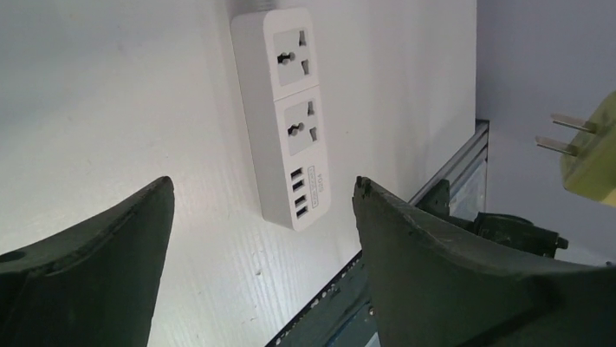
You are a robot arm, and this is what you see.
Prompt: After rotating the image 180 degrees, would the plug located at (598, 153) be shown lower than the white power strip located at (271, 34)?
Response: No.

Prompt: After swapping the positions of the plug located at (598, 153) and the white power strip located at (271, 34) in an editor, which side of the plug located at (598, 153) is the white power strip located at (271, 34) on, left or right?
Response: Right.

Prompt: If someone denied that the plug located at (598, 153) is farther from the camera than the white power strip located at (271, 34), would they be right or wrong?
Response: Right.

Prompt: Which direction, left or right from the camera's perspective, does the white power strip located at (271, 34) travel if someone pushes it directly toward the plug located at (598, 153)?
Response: Right.

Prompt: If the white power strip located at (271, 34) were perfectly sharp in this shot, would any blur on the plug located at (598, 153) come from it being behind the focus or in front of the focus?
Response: In front of the focus.

